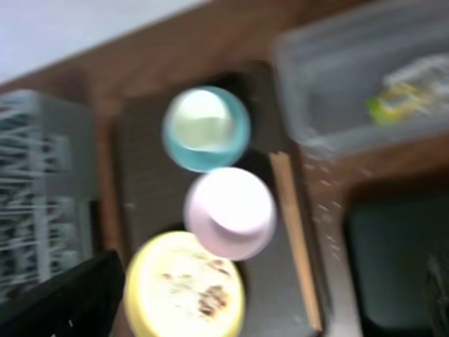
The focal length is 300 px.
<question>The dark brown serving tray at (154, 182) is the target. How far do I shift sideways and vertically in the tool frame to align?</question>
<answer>The sideways and vertical offset from the gripper's axis to the dark brown serving tray at (154, 182) is 18.5 cm to the left and 15.1 cm down.</answer>
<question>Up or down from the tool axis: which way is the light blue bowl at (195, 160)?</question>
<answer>To aim directly at the light blue bowl at (195, 160), the end effector must shift, in its own frame, down.</answer>
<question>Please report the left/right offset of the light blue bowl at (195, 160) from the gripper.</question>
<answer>10.6 cm to the left to line up with the light blue bowl.</answer>
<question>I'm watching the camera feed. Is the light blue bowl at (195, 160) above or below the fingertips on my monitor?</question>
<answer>In the photo, the light blue bowl at (195, 160) is above the fingertips.</answer>
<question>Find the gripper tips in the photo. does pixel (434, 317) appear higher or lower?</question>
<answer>Pixel (434, 317) is lower in the photo.</answer>
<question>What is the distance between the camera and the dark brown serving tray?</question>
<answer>48.3 cm.</answer>
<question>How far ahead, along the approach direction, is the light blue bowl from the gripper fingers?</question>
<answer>It's 32.1 cm.</answer>
